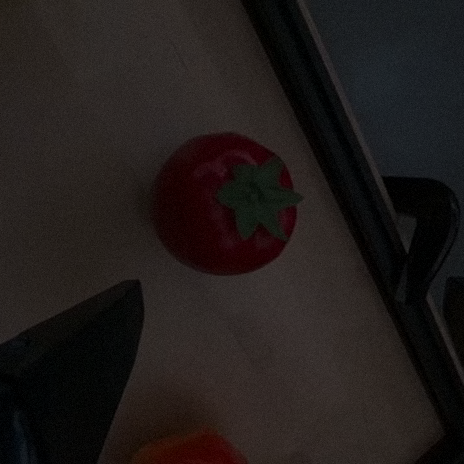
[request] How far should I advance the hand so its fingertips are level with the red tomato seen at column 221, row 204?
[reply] Approx. 78 millimetres.
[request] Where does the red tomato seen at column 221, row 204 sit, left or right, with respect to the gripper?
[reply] It's left for the red tomato seen at column 221, row 204.
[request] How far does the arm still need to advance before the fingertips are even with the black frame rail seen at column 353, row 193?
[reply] About 154 millimetres along the axis.
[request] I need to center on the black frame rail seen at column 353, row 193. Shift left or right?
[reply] Easy: right.
